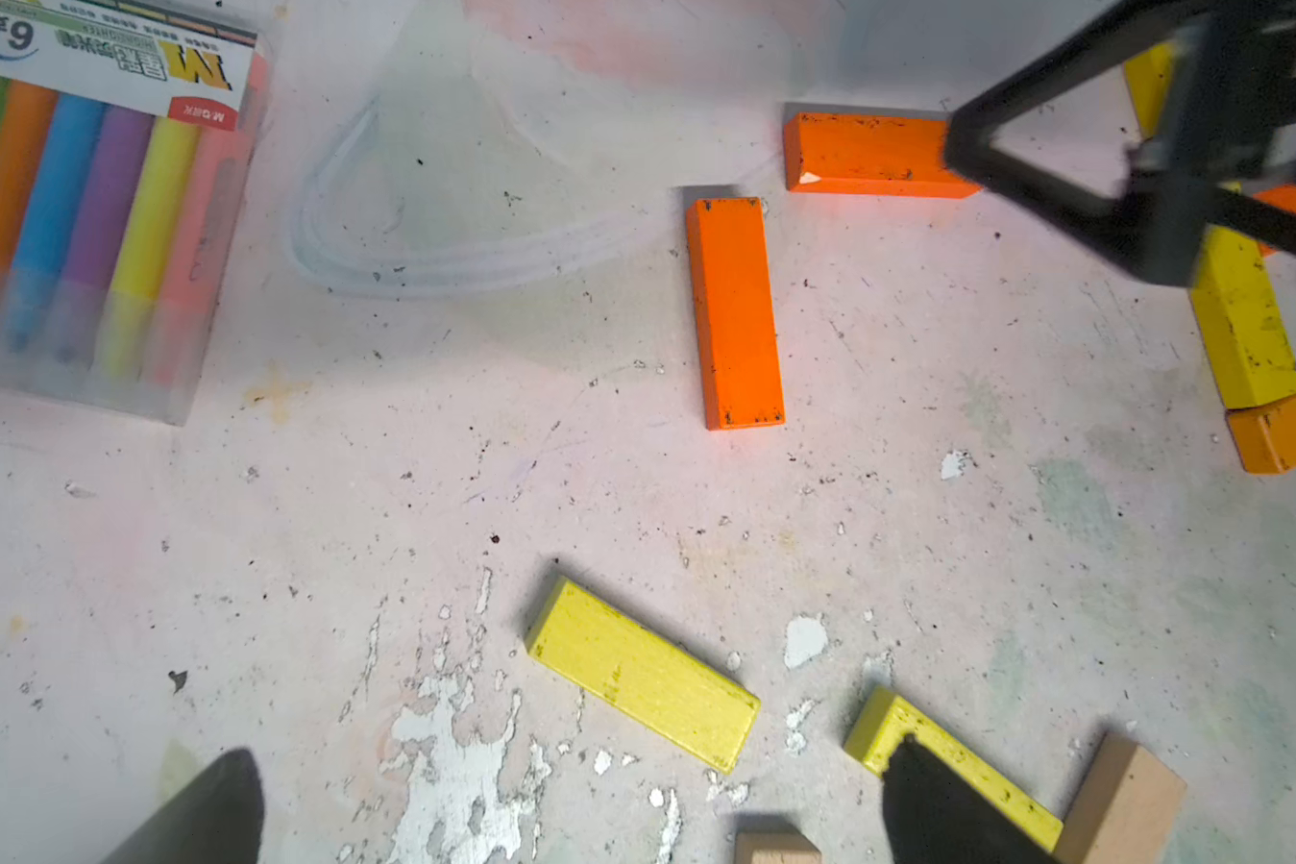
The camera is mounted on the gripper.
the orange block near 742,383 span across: 3.2 centimetres
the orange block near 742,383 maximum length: 8.7 centimetres
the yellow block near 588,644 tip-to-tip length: 9.0 centimetres
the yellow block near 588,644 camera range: 24.1 centimetres
